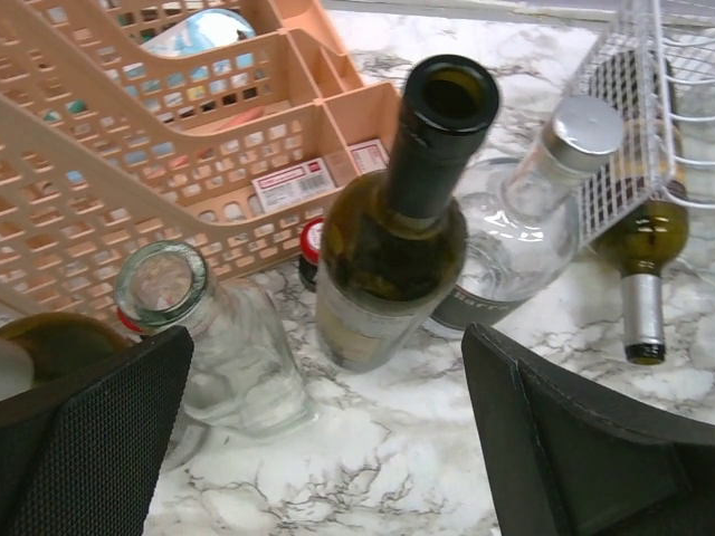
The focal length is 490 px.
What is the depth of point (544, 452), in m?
0.091
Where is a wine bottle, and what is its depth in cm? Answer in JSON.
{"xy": [392, 246], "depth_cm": 20.9}
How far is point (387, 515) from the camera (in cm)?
36.3
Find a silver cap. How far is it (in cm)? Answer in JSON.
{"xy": [583, 128], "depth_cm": 21.4}
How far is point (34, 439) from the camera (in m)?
0.073
